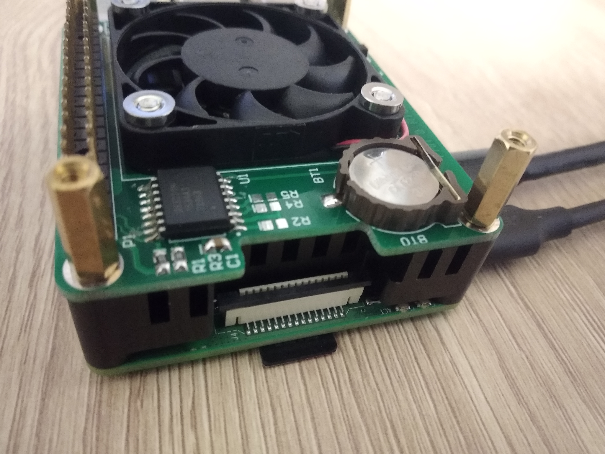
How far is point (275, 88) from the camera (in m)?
0.072
